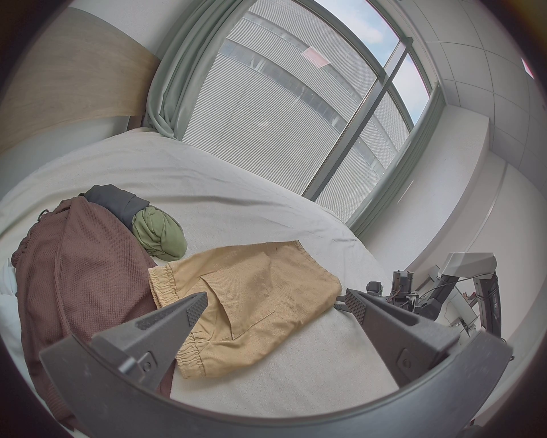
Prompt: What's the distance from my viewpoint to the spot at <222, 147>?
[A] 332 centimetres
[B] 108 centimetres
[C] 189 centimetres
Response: B

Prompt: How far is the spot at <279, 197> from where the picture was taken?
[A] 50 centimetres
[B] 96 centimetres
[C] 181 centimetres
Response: B

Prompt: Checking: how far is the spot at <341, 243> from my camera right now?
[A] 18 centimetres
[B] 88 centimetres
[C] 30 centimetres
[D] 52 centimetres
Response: B

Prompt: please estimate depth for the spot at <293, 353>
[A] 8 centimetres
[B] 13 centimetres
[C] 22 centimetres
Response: C

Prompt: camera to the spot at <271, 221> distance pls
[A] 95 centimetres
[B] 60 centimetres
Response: B

